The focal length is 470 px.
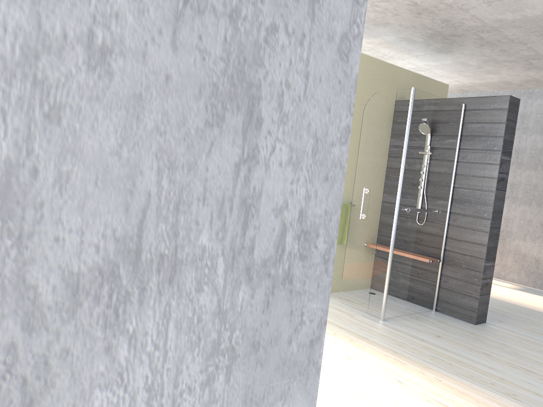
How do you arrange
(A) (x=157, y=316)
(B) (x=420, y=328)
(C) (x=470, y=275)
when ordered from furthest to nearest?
(C) (x=470, y=275) → (B) (x=420, y=328) → (A) (x=157, y=316)

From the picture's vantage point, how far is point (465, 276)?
451cm

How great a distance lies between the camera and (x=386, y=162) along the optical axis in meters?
4.24

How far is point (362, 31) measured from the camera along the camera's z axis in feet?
0.92

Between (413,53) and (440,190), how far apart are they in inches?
75.6

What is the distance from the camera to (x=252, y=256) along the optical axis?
0.25 metres

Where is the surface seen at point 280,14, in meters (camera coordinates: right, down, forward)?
(0.00, -0.10, 0.24)

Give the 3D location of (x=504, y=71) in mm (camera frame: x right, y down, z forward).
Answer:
(2896, -1648, 5857)

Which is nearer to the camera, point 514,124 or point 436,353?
point 436,353

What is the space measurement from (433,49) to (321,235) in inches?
219

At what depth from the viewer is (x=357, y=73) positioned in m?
0.28

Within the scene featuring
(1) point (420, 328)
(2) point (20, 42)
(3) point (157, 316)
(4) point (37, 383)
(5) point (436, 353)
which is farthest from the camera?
(1) point (420, 328)

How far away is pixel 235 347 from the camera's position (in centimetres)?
25

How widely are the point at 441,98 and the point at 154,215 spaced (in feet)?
14.8

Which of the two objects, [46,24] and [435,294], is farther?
[435,294]

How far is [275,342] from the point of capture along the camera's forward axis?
0.89ft

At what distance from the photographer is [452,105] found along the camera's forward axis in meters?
4.44

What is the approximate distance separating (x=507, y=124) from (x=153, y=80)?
15.4 ft

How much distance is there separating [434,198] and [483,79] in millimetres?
2900

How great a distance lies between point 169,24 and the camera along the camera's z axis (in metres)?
0.21

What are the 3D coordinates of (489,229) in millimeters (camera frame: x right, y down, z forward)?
(2013, 238, 4348)

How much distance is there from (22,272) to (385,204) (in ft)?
13.8

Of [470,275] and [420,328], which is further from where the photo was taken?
[470,275]
